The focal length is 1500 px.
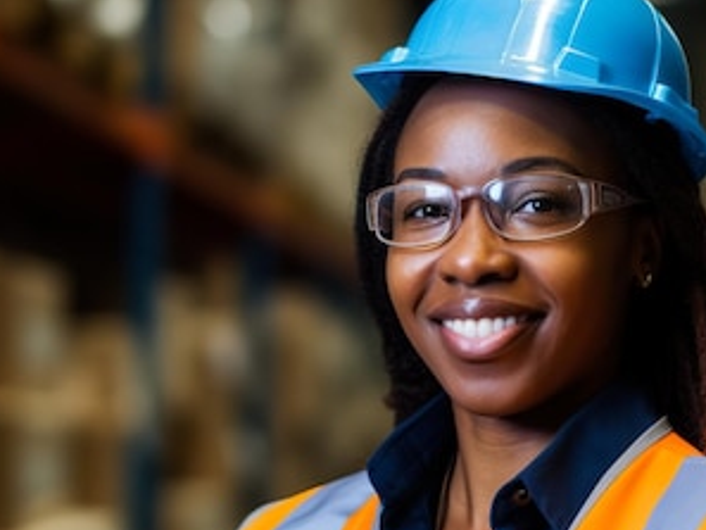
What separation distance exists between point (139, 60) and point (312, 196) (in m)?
2.95

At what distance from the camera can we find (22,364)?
14.5 feet

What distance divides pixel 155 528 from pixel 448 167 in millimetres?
4054

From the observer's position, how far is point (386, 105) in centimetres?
180

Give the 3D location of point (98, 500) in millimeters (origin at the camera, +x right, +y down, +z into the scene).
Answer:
(-877, 814, 5219)

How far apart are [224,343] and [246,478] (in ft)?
2.60

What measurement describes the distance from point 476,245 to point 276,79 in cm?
564

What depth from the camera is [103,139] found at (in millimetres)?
5048

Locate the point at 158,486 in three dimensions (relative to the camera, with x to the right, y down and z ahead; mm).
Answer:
(-701, 797, 5434)

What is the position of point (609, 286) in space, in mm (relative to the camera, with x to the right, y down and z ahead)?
(273, 23, 1586)

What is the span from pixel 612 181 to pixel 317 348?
720 centimetres

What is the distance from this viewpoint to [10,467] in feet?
13.9

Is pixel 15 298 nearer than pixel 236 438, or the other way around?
pixel 15 298

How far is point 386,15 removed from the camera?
12014 mm

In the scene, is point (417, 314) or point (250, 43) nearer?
point (417, 314)

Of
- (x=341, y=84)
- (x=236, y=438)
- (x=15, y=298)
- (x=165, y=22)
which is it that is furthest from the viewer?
(x=341, y=84)

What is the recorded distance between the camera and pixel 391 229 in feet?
5.58

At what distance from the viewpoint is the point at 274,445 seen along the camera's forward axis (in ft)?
24.1

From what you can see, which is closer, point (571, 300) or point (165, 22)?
point (571, 300)

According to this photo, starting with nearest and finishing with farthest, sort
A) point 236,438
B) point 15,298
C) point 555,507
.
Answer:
point 555,507 < point 15,298 < point 236,438

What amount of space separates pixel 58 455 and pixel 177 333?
133 cm

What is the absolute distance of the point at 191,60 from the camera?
19.0ft

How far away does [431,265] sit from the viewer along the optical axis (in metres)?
1.61
